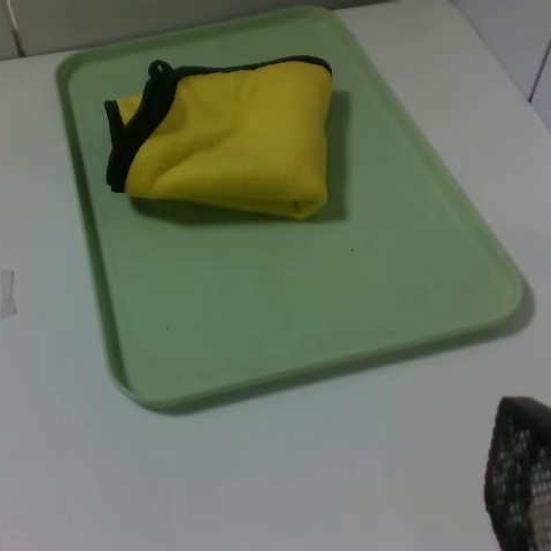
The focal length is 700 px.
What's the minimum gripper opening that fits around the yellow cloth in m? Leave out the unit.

0.119

